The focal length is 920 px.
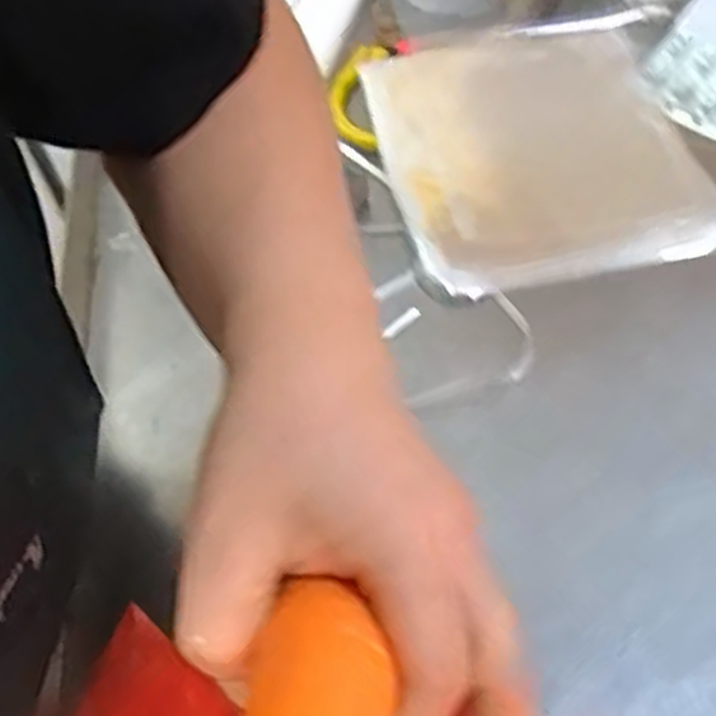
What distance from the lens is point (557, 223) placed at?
1.885 ft

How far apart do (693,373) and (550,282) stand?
3.92 inches

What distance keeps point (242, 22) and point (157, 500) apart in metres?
0.256

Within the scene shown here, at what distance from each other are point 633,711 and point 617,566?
73 mm

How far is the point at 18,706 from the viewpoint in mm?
333

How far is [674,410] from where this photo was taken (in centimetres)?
50.0

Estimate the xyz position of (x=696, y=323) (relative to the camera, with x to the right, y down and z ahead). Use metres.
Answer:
(0.201, -0.019, 0.544)

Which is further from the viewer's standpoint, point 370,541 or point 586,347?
point 586,347

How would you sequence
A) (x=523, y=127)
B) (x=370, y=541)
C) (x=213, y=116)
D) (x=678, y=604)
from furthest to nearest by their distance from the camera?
(x=523, y=127)
(x=678, y=604)
(x=213, y=116)
(x=370, y=541)

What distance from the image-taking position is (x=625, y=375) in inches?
20.43

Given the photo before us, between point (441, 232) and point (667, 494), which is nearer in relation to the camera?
point (667, 494)

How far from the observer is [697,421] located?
0.494m

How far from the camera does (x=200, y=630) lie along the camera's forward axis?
0.777 feet

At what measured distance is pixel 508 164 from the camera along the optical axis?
62.1cm

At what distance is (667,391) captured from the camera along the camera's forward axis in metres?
0.510

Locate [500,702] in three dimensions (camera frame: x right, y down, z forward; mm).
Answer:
(40, 96, 245)

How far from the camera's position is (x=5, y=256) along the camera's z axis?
27.4cm

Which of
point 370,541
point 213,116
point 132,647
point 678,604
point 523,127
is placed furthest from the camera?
point 523,127

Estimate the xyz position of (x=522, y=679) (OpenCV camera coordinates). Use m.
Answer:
(0.046, 0.089, 0.246)

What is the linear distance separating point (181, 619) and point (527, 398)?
0.999 feet

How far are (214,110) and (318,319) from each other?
0.107 m

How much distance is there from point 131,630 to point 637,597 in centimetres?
23.6

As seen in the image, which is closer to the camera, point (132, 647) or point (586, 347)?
point (132, 647)
